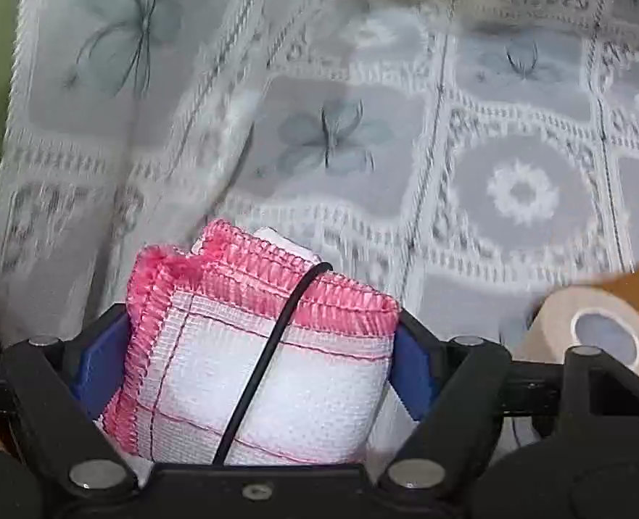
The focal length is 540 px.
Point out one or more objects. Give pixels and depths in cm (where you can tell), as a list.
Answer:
- thin black band (255, 383)
- floral patchwork bedspread (509, 151): 32.8 cm

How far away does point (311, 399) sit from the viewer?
0.13 metres

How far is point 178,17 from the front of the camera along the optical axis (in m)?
0.24

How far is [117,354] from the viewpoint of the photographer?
0.12 metres

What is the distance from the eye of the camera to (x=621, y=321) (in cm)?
21.9

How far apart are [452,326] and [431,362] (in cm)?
14.1

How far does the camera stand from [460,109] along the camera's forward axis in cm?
34.6

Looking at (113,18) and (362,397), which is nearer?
(362,397)

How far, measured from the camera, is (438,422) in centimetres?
7.7

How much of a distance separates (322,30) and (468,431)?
1.203 ft

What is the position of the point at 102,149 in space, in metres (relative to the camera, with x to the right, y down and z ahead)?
(-0.094, -0.047, 0.218)

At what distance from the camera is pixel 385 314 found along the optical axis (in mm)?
137

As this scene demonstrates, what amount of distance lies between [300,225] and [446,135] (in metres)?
0.12

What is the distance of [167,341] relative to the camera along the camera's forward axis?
0.13 m

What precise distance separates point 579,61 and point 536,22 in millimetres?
48

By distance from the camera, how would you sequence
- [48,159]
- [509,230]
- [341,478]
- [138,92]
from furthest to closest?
[509,230] > [138,92] > [48,159] > [341,478]

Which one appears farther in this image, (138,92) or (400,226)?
(400,226)

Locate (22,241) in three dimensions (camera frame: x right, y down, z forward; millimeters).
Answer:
(-115, -4, 189)
